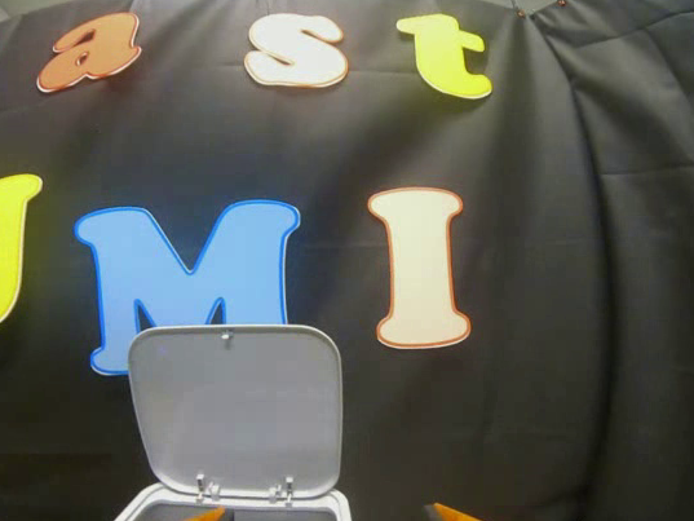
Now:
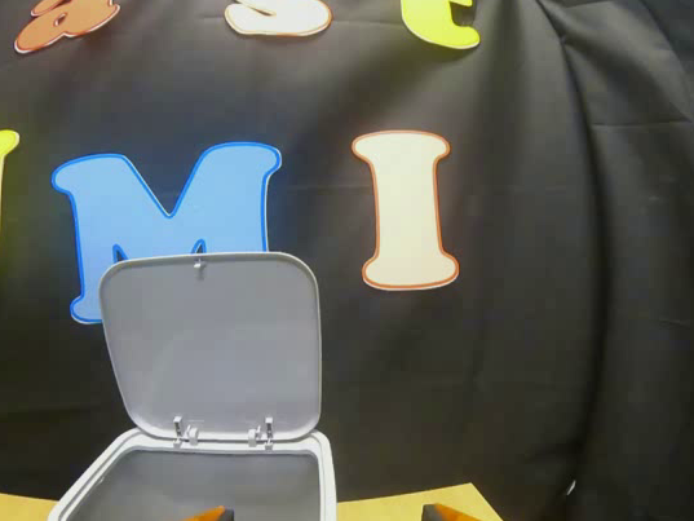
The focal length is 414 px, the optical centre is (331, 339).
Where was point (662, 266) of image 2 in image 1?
[668, 315]
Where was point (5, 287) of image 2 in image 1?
[26, 333]
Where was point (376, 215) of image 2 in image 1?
[391, 275]
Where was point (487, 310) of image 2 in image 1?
[498, 364]
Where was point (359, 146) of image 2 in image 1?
[375, 204]
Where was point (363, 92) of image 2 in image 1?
[379, 146]
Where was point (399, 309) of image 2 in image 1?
[413, 365]
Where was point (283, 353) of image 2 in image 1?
[305, 418]
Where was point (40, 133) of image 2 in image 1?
[63, 180]
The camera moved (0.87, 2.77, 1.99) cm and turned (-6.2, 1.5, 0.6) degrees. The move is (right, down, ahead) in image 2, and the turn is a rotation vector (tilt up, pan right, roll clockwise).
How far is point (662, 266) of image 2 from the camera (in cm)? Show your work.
Same point in image 1: (668, 315)
Lens distortion: too large to triangulate
Depth ≈ 53.8 cm
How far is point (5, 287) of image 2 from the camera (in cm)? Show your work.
Same point in image 1: (26, 333)
Lens distortion: too large to triangulate
Depth ≈ 50.3 cm
